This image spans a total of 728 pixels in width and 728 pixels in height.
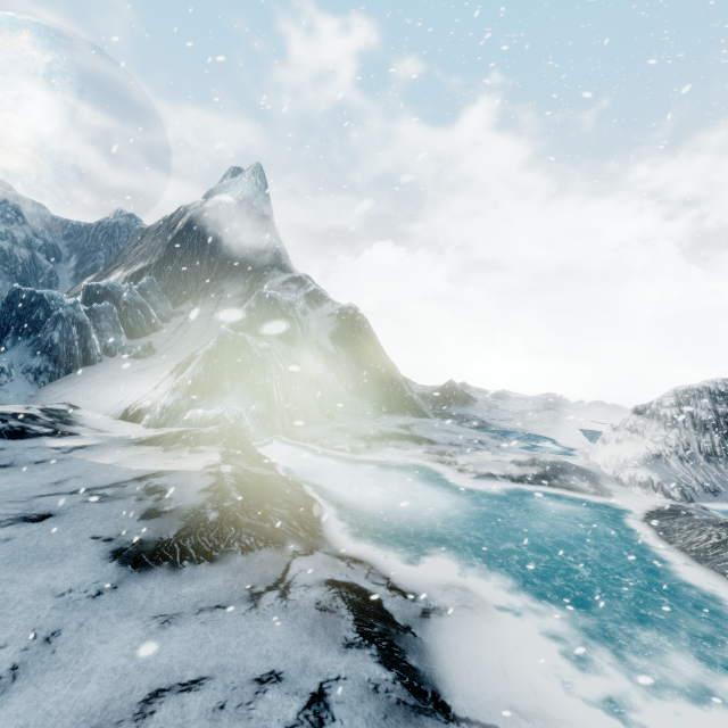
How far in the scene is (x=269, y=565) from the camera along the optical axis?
6.71m

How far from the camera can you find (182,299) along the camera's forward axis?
3866 centimetres

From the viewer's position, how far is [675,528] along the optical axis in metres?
10.2

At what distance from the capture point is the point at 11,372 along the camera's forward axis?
2134 centimetres

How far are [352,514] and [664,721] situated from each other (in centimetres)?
722

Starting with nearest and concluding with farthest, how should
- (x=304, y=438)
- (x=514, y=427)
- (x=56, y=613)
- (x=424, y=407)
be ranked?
(x=56, y=613) → (x=304, y=438) → (x=514, y=427) → (x=424, y=407)

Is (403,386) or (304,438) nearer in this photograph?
(304,438)

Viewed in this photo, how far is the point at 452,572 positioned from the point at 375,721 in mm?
4129

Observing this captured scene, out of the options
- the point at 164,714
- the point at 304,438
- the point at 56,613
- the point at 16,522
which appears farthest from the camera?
the point at 304,438

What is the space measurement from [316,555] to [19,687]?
4.36 metres

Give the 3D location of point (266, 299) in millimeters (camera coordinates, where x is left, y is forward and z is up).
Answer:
(8316, 31125, 5496)

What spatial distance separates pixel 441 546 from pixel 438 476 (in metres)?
6.23

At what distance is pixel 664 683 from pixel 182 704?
6577 millimetres

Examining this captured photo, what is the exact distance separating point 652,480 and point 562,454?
807 centimetres

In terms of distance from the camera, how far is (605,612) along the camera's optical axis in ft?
22.8

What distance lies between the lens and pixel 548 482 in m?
14.6

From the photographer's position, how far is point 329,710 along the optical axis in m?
3.84

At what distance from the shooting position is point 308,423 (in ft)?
78.3

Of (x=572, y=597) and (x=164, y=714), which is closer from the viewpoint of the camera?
(x=164, y=714)

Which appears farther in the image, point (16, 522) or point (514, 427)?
point (514, 427)

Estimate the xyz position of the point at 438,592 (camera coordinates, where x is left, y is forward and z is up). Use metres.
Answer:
(-1.37, 6.68, -4.19)

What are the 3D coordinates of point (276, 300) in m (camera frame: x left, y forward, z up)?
(7.56, 31.62, 5.48)

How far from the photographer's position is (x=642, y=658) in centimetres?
581
